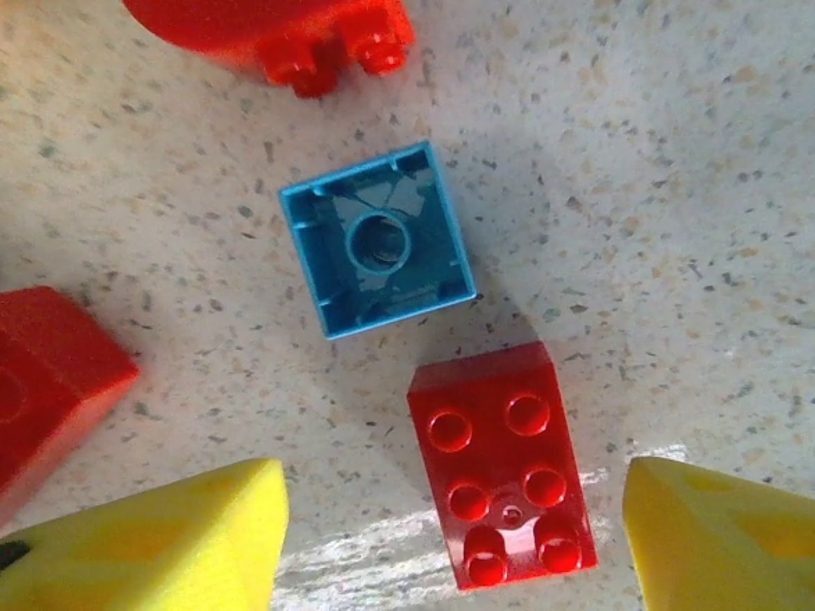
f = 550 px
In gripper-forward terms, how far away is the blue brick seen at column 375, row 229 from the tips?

around 4.1 centimetres

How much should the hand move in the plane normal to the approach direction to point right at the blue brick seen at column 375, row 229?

1.7 centimetres to the left and 3.1 centimetres up

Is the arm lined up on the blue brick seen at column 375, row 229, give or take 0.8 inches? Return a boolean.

false

